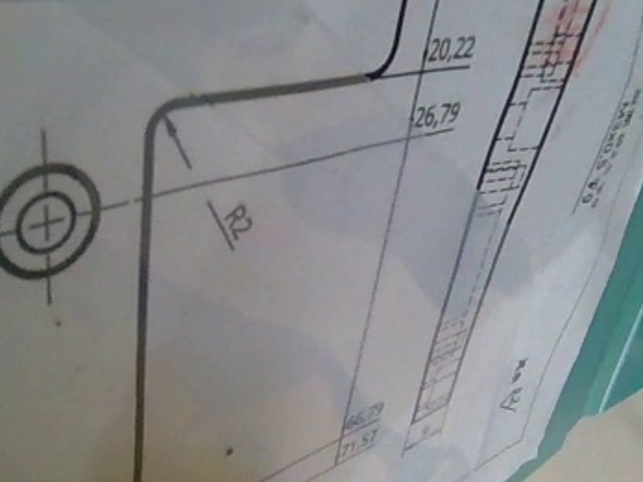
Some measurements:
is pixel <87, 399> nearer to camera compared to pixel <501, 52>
yes
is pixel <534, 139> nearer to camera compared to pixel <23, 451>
no
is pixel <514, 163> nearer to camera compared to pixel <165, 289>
no
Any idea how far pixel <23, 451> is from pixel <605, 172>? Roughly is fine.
10 cm
